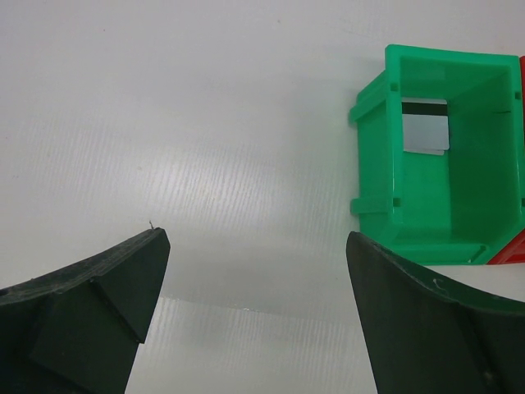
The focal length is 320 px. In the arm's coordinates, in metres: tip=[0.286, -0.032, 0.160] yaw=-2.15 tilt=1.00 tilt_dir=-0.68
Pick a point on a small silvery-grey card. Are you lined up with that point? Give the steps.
Small silvery-grey card: pixel (426, 132)
Going straight down, the gripper lands at: (238, 233)
Error right in the image ≈ 0.191 m
Error up in the image ≈ 0.105 m
Image right, in the arm's axes = (cos(yaw), sin(yaw)) = (cos(-2.15), sin(-2.15)) = (-0.547, -0.837)
Image up, in the arm's axes = (-sin(yaw), cos(yaw)) = (0.837, -0.547)
Move = error right * image right + error up * image up = 0.191 * (-0.547, -0.837) + 0.105 * (0.837, -0.547) = (-0.017, -0.217) m
New position = tip + move = (0.286, -0.032) + (-0.017, -0.217) = (0.269, -0.249) m
Distance to move = sqrt((-0.017)^2 + (-0.217)^2) = 0.218 m
Lined up (within 0.02 m)? 0.218 >= 0.02, so no
